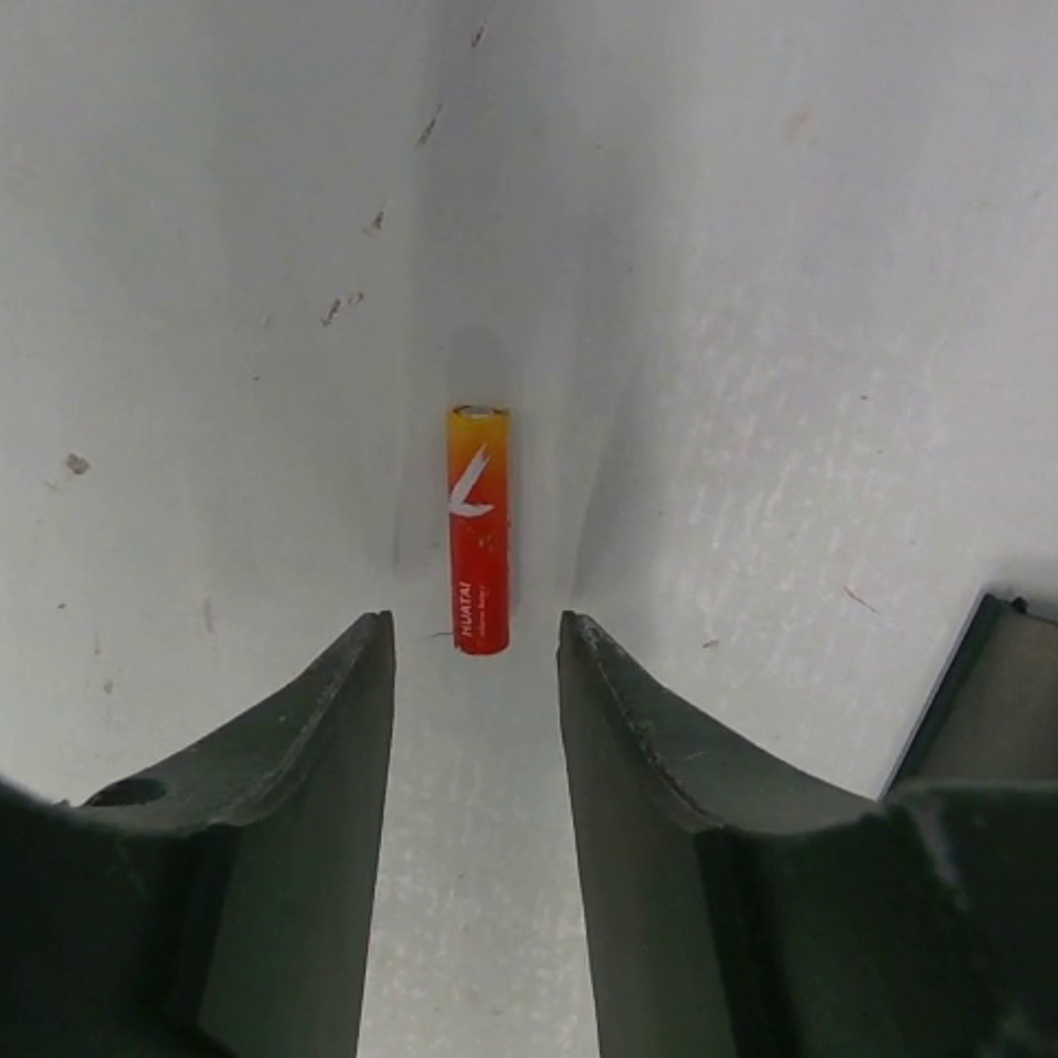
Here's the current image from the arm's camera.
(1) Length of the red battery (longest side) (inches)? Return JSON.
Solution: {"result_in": 1.7}
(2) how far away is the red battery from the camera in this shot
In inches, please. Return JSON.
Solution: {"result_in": 5.6}
